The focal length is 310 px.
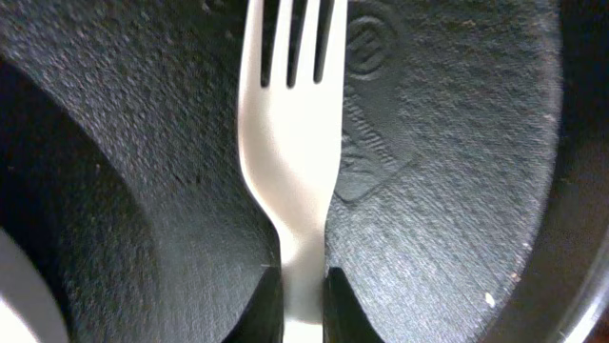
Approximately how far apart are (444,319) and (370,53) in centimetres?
10.7

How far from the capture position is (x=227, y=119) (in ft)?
0.263

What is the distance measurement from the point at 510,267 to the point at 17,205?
159 millimetres

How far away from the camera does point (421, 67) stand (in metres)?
0.081

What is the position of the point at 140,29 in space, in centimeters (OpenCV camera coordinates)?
(-3.7, -3.2, 7.0)

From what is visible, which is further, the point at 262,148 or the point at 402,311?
the point at 402,311

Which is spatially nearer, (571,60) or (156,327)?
(571,60)

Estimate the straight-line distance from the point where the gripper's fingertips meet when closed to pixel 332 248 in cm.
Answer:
1.5

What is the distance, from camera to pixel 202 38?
0.237 feet

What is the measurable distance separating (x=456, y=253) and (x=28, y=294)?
0.449 feet

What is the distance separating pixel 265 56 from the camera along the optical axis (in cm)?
7.5

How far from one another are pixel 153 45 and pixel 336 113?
0.047m

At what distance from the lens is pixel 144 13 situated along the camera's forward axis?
2.72 inches

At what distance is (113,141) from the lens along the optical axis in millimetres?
79

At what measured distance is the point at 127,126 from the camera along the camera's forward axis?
78 millimetres

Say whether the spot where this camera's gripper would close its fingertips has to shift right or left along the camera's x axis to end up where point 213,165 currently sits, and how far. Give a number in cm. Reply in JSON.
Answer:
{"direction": "left", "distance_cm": 2.4}

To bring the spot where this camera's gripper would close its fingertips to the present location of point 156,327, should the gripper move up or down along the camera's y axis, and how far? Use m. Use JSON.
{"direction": "down", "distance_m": 0.020}

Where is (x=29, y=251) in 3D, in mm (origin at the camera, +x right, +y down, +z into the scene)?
(-79, 23, 89)

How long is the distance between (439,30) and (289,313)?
8.7 cm

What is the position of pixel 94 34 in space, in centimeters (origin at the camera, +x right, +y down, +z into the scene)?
(-4.7, -3.1, 6.9)

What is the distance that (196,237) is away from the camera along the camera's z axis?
9.4 centimetres

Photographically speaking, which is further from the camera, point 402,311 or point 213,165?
point 402,311

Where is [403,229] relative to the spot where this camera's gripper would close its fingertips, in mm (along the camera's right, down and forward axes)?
(34, -15, 7)

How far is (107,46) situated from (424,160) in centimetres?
8.9

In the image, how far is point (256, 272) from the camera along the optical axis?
0.332 ft
